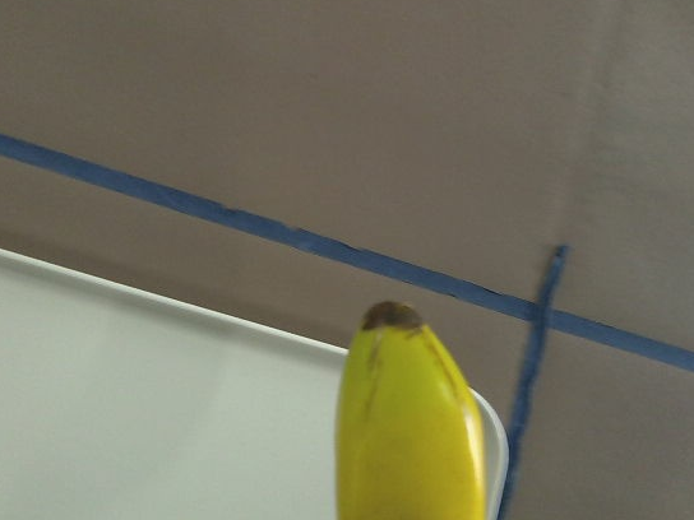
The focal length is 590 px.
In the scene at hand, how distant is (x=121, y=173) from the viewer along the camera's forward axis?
11.56 inches

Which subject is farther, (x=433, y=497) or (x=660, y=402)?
(x=660, y=402)

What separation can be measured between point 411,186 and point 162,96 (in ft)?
0.43

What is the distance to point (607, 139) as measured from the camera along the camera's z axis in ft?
1.03

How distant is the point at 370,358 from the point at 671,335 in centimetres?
24.7

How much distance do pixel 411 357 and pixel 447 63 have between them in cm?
22.6

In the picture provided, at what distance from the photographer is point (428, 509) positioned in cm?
11.8

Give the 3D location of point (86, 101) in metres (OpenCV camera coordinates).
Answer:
(-0.128, -0.078, 0.295)

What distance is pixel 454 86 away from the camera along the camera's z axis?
31.0cm

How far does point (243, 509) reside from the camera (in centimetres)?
28.4

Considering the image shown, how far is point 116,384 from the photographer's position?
11.17 inches

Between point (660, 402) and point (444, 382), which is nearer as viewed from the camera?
point (444, 382)

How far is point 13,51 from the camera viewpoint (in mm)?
294

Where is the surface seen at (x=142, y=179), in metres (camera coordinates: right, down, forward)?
(-0.101, -0.040, 0.294)

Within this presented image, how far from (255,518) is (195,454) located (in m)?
0.04

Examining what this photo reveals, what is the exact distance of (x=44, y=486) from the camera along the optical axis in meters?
0.28

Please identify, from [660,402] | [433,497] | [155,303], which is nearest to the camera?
[433,497]

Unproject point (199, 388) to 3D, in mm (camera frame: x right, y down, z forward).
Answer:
(-71, 62, 287)

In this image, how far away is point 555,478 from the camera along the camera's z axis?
0.30m

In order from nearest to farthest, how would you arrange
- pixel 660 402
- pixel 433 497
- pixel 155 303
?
pixel 433 497
pixel 155 303
pixel 660 402

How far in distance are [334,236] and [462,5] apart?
14.1cm

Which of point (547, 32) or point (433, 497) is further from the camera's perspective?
point (547, 32)

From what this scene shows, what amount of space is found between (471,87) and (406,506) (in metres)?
0.24
